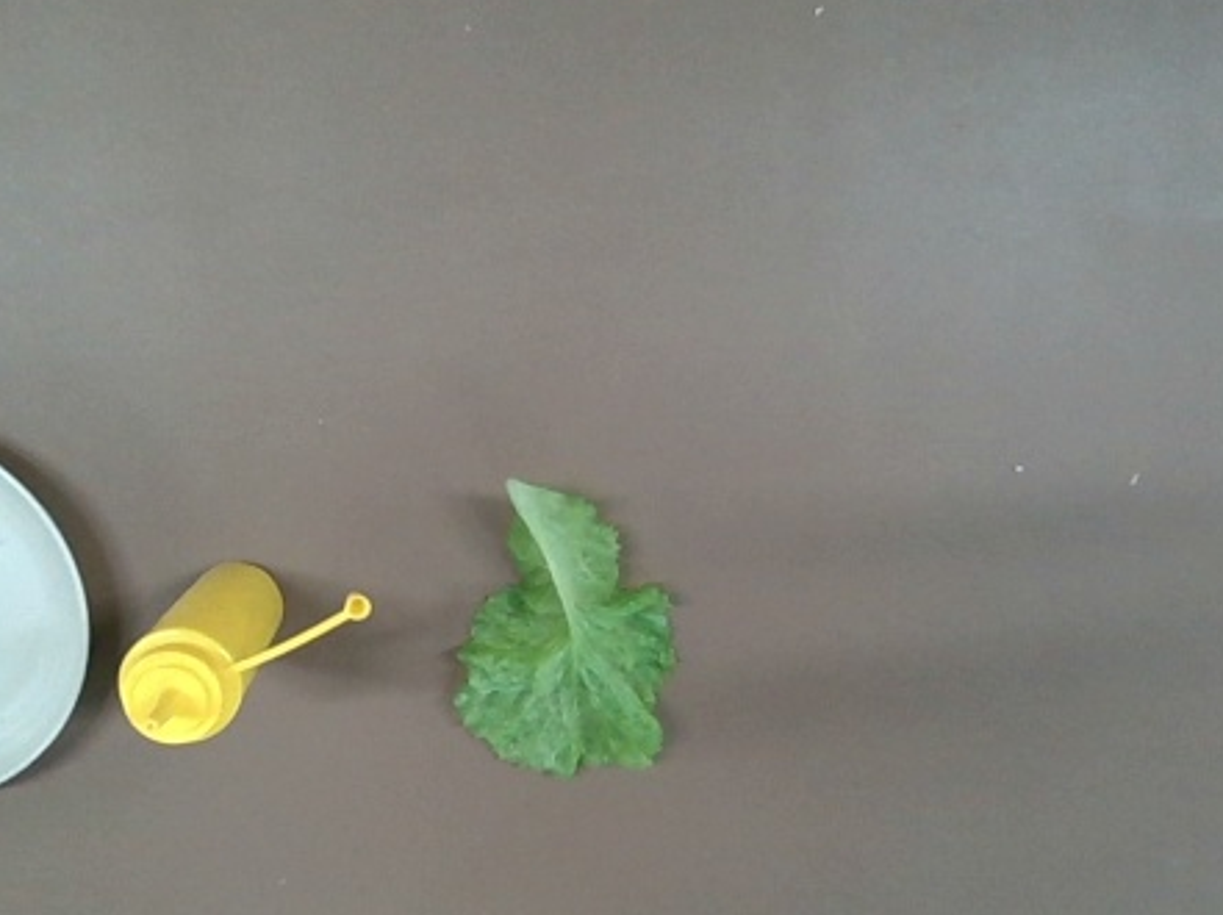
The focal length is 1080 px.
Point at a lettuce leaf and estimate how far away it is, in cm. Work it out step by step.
Position in the image: (567, 644)
Endpoints: (542, 772), (605, 519)
Apparent span = √((605 − 542)² + (772 − 519)²) = 261 px
Real span ≈ 14.0 cm
Depth = focal length × real span / apparent span = 1080 × 14.0 / 261 = 57.9 cm
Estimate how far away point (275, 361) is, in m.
0.53
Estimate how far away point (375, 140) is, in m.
0.51
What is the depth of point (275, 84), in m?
0.50
